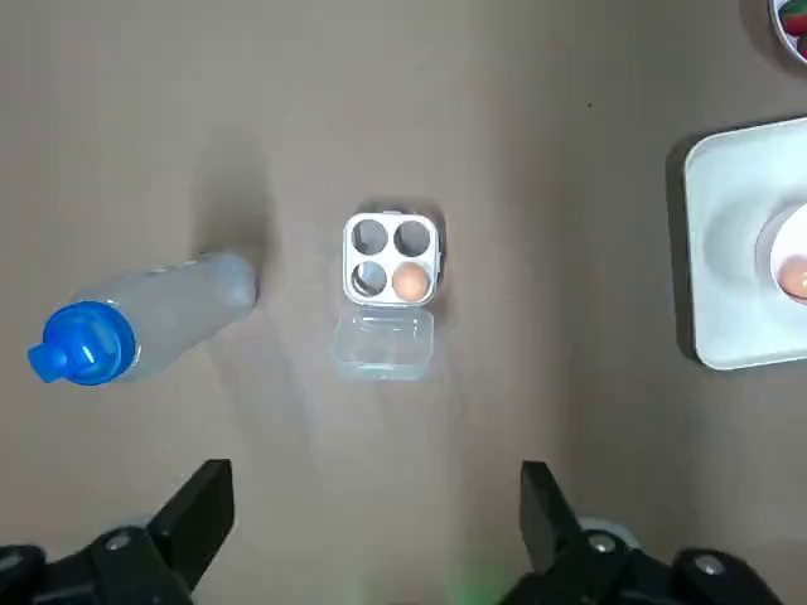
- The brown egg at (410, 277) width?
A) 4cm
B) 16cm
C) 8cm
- A)
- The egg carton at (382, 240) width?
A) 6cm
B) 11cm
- B)
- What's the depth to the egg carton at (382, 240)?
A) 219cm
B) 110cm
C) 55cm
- C)
